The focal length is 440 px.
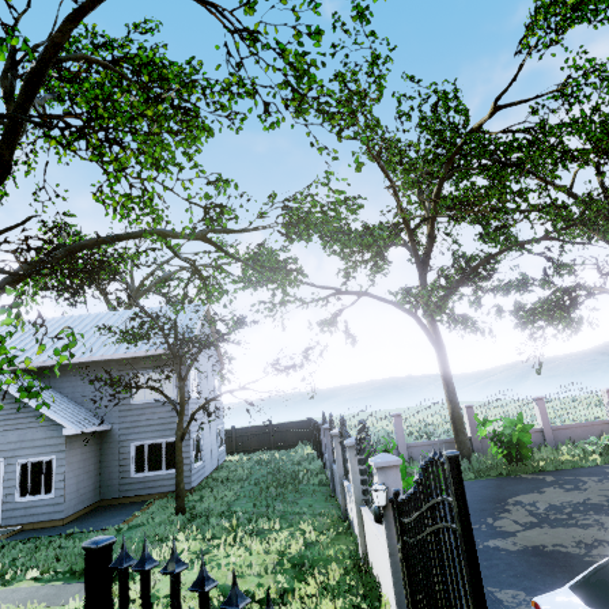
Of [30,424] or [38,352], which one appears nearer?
[38,352]

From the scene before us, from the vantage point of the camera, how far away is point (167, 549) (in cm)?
1103

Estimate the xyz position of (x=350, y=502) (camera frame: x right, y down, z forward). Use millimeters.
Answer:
(1182, 5136, 11594)

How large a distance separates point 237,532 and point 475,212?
14428 millimetres

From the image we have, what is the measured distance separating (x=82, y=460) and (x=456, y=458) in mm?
17225

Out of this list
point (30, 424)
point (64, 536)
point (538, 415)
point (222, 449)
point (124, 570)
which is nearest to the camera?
point (124, 570)

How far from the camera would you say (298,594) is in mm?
8298

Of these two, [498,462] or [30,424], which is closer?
[30,424]

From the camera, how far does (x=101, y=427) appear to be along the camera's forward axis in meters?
17.9

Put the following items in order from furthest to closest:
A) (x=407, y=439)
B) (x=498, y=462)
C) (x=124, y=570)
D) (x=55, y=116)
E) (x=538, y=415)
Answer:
(x=407, y=439)
(x=538, y=415)
(x=498, y=462)
(x=55, y=116)
(x=124, y=570)

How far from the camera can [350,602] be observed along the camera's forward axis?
25.6 feet

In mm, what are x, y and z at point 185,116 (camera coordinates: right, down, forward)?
(-3238, -5140, 11593)

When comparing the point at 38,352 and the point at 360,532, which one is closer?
the point at 38,352

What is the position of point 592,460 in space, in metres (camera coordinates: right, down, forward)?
(11.01, 5.92, 17.03)

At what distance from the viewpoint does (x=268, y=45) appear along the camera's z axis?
7.85m

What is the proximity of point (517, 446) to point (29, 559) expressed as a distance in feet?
54.4

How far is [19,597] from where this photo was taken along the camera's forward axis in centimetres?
966

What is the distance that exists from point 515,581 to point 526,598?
70cm

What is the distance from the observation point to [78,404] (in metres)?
19.1

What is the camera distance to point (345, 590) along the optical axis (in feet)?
26.7

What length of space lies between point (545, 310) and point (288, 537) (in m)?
16.0

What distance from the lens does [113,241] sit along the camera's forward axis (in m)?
9.45

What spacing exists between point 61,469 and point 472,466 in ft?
52.2
